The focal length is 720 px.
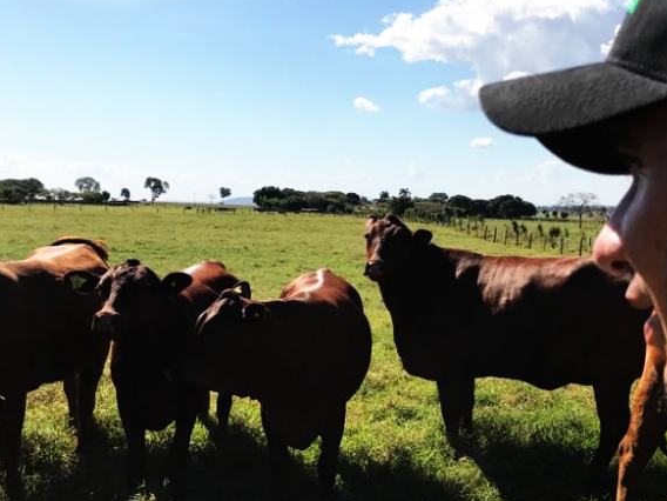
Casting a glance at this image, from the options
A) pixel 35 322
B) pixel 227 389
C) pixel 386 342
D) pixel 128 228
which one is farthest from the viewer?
pixel 128 228

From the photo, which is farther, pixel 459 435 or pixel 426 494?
pixel 459 435

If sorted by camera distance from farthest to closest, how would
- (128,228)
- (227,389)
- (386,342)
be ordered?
(128,228)
(386,342)
(227,389)

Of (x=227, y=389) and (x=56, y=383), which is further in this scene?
(x=56, y=383)

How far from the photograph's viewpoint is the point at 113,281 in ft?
20.8

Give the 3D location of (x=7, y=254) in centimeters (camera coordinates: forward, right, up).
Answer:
(2299, -990, -10)

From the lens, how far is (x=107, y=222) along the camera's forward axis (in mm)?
46107

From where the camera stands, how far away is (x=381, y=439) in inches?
289

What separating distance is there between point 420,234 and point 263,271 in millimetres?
12932

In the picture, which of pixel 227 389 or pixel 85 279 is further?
pixel 85 279

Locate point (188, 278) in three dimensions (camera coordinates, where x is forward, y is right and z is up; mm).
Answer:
(6562, -1278, -241)

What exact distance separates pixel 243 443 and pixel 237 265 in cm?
1494

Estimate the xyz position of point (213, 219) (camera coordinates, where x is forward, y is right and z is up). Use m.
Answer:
(57.85, -9.40, 2.50)

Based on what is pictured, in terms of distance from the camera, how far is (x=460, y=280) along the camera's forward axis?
7.79 m

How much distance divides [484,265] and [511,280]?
1.54ft

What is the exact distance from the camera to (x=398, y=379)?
9536mm

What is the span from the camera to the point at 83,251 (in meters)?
9.16

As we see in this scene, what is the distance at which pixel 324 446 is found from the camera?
6.15 meters

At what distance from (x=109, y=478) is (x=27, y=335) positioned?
59.3 inches

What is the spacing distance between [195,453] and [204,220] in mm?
48910

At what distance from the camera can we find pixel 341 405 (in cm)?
635

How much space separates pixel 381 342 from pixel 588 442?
494 centimetres

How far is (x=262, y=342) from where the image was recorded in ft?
19.5
